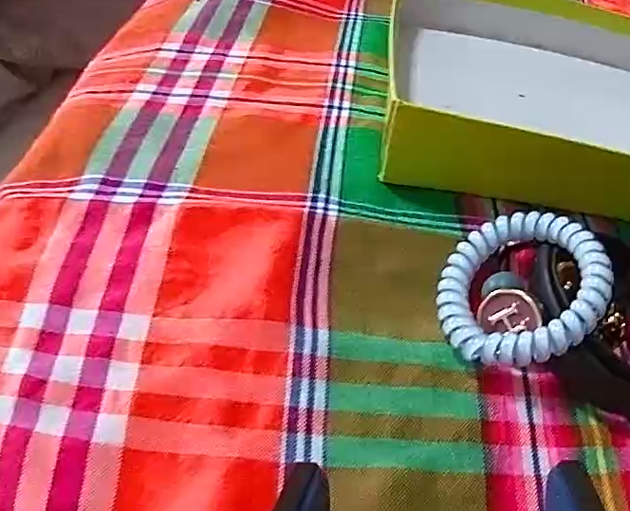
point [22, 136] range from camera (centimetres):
40.2
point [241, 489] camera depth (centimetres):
13.3
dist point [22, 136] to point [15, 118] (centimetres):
2.2
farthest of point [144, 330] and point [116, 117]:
point [116, 117]
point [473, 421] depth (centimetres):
14.8
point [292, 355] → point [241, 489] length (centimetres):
4.0
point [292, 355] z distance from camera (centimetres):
15.8
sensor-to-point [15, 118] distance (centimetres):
41.0
